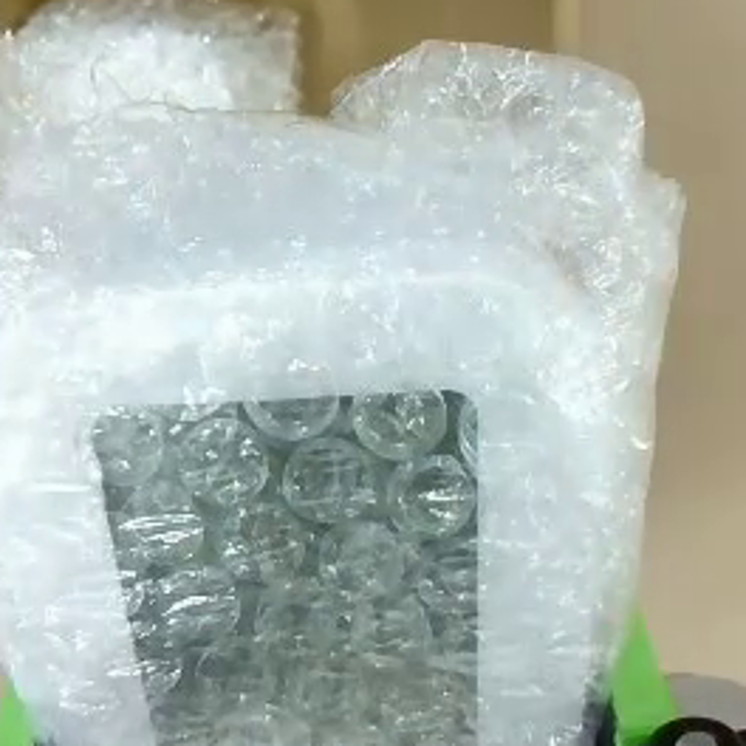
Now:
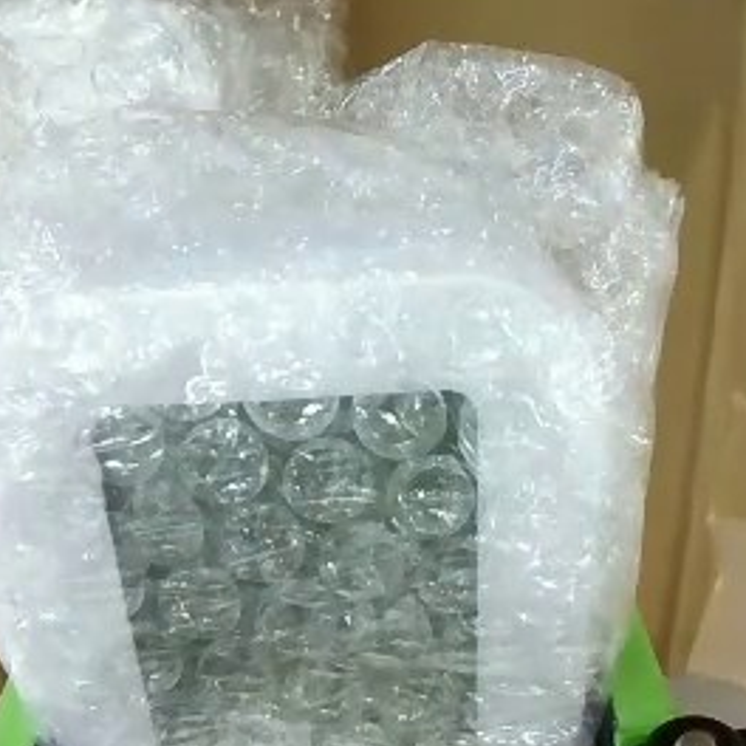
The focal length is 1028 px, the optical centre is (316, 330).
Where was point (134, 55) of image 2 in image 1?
[174, 68]
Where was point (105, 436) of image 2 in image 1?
moved
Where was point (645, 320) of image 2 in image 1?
on the gripper
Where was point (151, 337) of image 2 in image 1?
moved
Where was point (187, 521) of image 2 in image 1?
moved
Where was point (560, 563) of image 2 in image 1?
moved
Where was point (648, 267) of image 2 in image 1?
on the gripper
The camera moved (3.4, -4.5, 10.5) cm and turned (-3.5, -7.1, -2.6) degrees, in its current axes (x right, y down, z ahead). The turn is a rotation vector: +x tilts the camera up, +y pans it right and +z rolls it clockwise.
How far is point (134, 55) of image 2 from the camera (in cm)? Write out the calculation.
Match in image 1: (174, 68)
Lens distortion: too large to triangulate
Depth by eye ≈ 19.4 cm
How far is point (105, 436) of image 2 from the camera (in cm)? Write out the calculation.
Match in image 1: it moved, so can't triangulate
Depth by eye ≈ 10.0 cm
